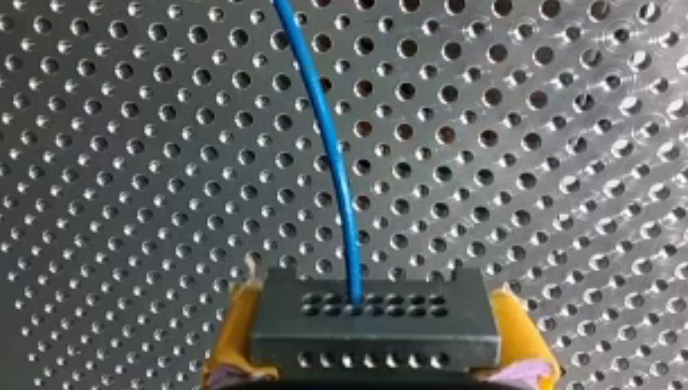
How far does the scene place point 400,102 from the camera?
0.321 m

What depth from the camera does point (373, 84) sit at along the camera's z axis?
1.049ft

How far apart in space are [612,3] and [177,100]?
20.8 centimetres

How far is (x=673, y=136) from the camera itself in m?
0.302

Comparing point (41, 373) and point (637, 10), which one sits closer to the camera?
point (637, 10)

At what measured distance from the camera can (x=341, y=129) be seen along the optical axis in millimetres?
333

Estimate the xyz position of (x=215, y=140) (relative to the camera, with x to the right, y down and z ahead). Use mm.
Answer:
(-66, -28, 349)

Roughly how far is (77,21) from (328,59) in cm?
12.5

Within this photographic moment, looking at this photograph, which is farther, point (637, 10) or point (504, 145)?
point (504, 145)

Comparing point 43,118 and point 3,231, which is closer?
point 43,118

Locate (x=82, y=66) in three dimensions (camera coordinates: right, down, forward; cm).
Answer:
(-13.1, -6.5, 34.9)

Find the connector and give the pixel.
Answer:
[375, 330]

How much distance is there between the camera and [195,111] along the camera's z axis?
345mm

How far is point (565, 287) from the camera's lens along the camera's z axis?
0.344m

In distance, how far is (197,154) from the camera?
355 millimetres

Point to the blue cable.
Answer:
[316, 93]

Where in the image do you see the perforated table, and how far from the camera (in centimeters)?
(653, 125), 30.4 centimeters

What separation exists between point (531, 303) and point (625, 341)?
0.052 meters

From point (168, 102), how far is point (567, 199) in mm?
203

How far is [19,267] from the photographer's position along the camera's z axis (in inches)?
16.17
